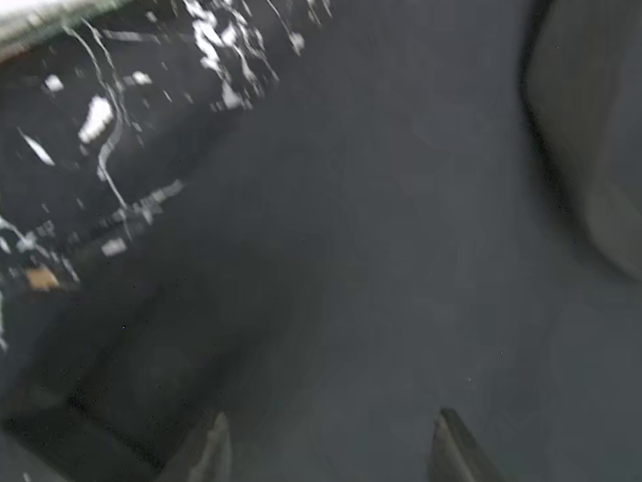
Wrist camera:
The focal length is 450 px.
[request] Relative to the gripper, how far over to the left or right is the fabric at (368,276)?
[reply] 13 millimeters right
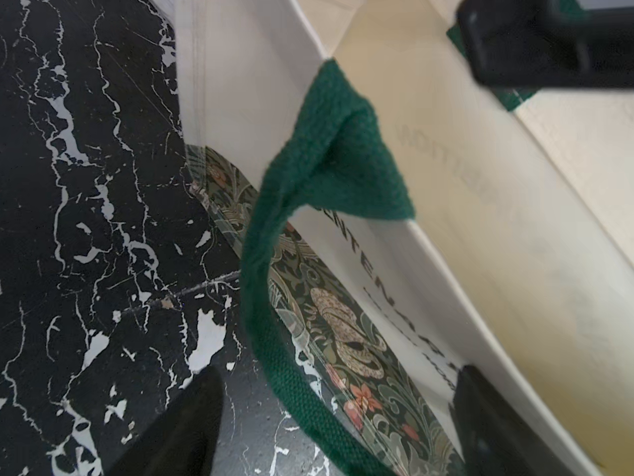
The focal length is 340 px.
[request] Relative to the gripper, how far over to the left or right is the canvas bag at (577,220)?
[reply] 107 millimeters right
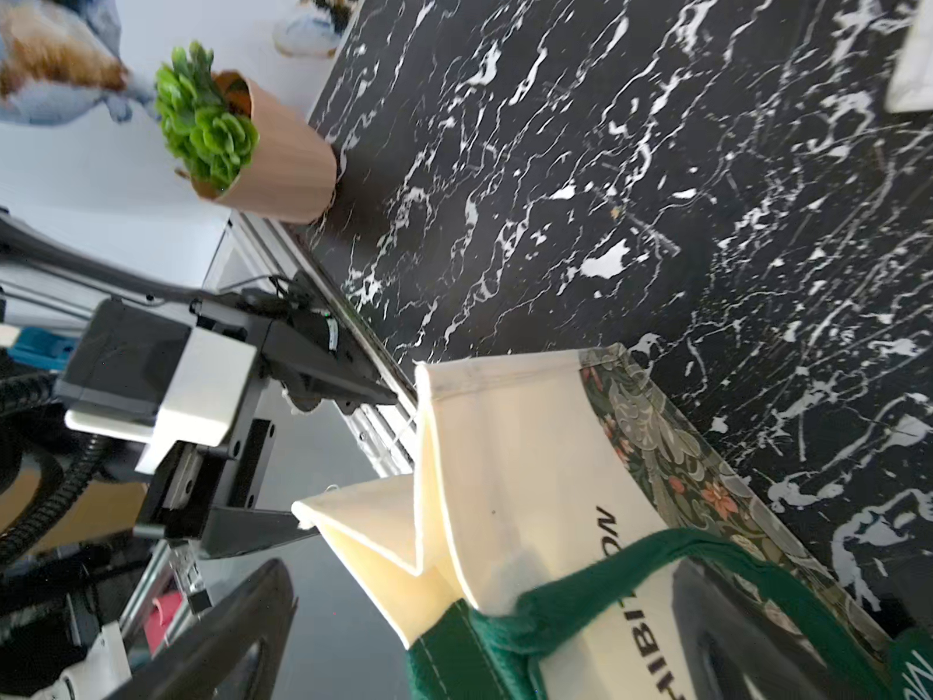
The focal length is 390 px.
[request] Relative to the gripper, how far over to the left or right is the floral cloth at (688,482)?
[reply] 130 millimeters right
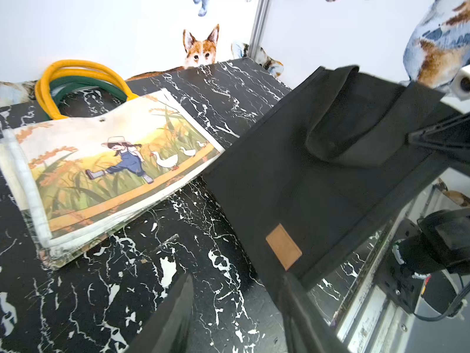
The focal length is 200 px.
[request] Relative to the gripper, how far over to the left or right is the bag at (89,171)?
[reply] 266 millimeters left
